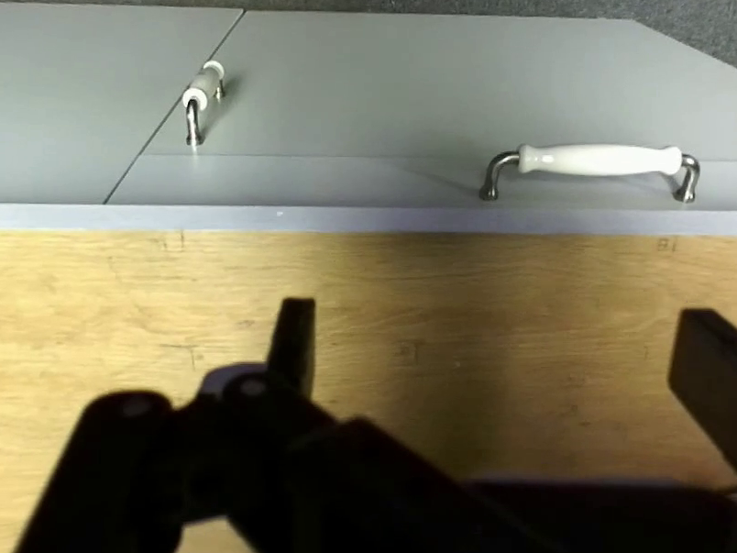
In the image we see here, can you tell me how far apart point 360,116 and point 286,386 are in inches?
16.61

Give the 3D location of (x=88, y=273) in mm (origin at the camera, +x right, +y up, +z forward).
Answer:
(-138, 1, 327)

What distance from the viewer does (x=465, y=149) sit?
0.456 meters

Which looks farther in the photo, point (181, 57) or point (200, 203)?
point (181, 57)

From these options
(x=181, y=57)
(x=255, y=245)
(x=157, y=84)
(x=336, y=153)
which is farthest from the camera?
(x=181, y=57)

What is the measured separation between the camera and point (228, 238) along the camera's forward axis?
1.053ft

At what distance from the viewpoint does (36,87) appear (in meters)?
0.555

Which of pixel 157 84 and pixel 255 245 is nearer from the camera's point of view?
pixel 255 245

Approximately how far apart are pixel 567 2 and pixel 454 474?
0.926 m

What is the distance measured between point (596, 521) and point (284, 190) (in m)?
0.326

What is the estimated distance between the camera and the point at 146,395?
0.362 ft

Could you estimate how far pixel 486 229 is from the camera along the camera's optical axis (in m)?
0.325

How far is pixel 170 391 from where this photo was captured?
1.196 feet

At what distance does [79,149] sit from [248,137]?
0.368ft

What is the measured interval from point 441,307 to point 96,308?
0.175 meters

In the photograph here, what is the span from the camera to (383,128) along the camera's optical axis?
0.491 metres

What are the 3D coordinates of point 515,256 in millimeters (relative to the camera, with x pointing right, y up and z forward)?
(72, 10, 332)

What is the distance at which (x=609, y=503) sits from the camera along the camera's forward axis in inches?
3.67

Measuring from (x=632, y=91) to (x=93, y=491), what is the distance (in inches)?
23.38

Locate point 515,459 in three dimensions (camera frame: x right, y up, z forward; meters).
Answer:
(0.086, -0.108, 0.398)

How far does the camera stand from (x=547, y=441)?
39.3 centimetres

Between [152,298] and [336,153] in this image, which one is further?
[336,153]

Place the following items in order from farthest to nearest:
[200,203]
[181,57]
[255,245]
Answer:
[181,57], [200,203], [255,245]
